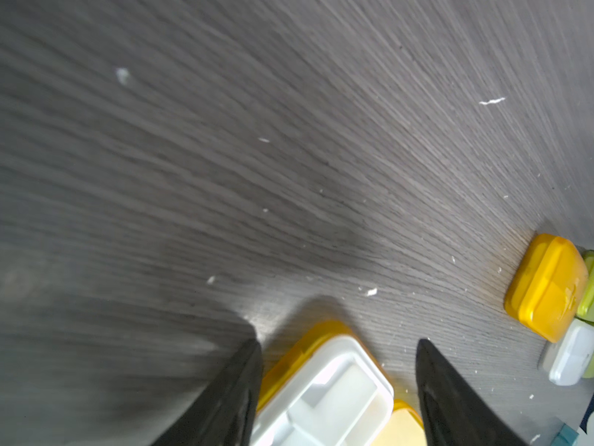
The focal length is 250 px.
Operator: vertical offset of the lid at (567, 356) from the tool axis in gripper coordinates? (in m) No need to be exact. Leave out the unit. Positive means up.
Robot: -0.16
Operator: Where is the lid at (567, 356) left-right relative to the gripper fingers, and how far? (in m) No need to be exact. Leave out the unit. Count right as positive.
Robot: 0.25
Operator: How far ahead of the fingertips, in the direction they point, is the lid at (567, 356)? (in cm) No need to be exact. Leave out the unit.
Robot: 11
